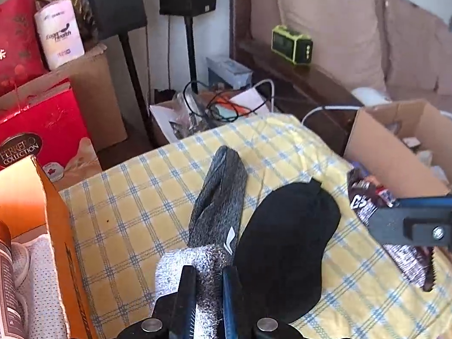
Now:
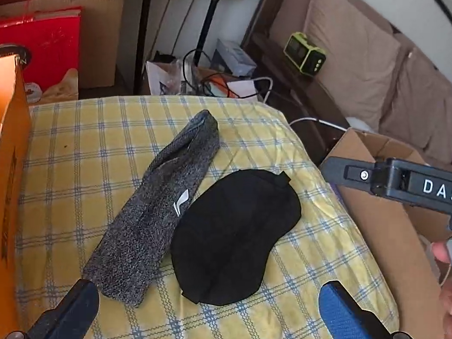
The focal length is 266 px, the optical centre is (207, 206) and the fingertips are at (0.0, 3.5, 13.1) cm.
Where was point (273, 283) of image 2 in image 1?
[332, 286]
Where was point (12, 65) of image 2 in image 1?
[31, 167]
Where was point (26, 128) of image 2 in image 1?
[65, 215]
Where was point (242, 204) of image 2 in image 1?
[284, 223]
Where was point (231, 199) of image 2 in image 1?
[273, 222]
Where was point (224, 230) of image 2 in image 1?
[275, 254]
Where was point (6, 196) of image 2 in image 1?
[73, 287]
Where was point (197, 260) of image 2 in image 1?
[259, 291]
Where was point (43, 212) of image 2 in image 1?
[109, 288]
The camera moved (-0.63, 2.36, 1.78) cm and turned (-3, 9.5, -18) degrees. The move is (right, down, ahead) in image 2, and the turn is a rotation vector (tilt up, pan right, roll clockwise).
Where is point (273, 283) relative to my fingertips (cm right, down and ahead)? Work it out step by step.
Same point in image 1: (332, 286)
Lens distortion: too large to triangulate
Depth ≈ 23.3 cm
Right of the camera ≈ 6.0 cm
Down from the camera ≈ 7.1 cm
From the fingertips = (right, down, depth) − fingertips = (6.0, 7.1, 23.3) − (0.0, 3.5, 13.1) = (6.0, 3.6, 10.2) cm
Would the fingertips close on that exact spot? no
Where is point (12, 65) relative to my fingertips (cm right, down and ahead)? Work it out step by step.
Same point in image 1: (31, 167)
Lens distortion: too large to triangulate
Depth ≈ 18.3 cm
Right of the camera ≈ -19.6 cm
Down from the camera ≈ -14.1 cm
From the fingertips = (right, down, depth) − fingertips = (-19.6, -14.1, 18.3) − (0.0, 3.5, 13.1) = (-19.6, -17.6, 5.2) cm
Would the fingertips close on that exact spot? no
